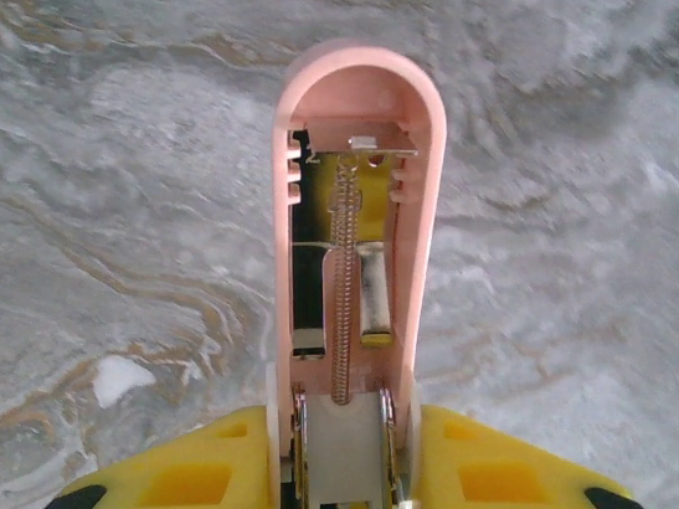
Question: Which is the more distant of the point at column 150, row 472 and the point at column 628, row 72?
Answer: point at column 628, row 72

Question: How far does the stapler at column 355, row 193 lie from the point of view of this shot? Give it in inches. Just the number.
Answer: 2.7

Question: I want to know how far the point at column 117, row 32 is from the camera. Give it in inches. Just the number.
Answer: 8.4

Question: What is the depth value of the point at column 389, row 230? Give it in inches. Just the number.
Answer: 2.8

Question: What's the distance from my viewpoint to the point at column 46, row 399? Give it in inches. Just the number.
Answer: 7.1

Question: How far from the camera would you say the point at column 662, row 253 is? Give it in inches. Just the number.
Answer: 10.8

Question: If I drew a straight line from the stapler at column 355, row 193 to the point at column 662, row 253, how long would it be? Give it in inches. Just the number.
Answer: 10.8

